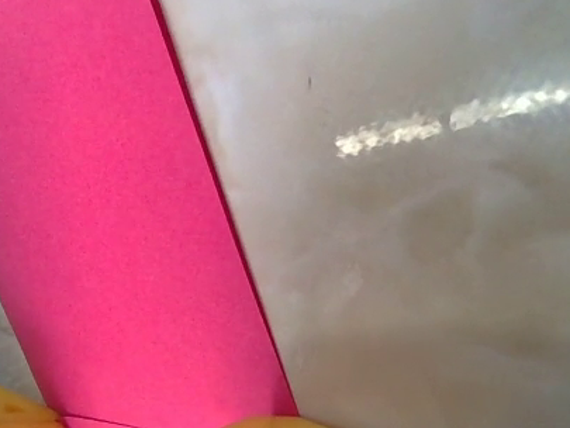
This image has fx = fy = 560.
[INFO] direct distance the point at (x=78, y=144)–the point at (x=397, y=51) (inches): 2.6
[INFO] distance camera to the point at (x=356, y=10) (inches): 2.5
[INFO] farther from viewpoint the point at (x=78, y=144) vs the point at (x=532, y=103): point at (x=78, y=144)
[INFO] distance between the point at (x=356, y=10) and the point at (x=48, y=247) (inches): 3.6
